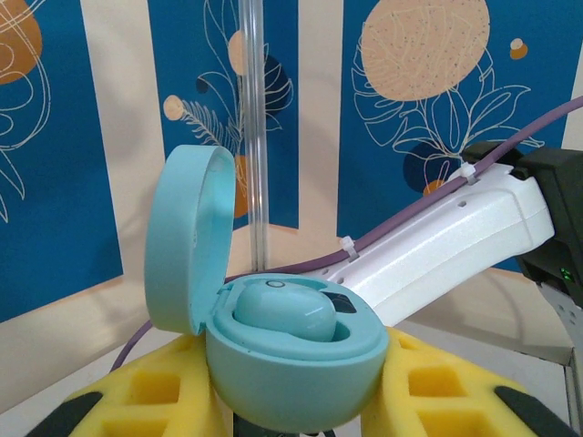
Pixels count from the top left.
Which side of the image would the lid move toward on its way to the seated earbud, the left or the right? right
I'm trying to figure out the layout here. Is the lid on the left or the right of the light blue charging case at (288, 382) in the photo? left
The lid won't move. To reach it, does the light blue charging case at (288, 382) go up or down in the image? up
Answer down or up: on screen, which way is the light blue charging case at (288, 382) from the seated earbud? down
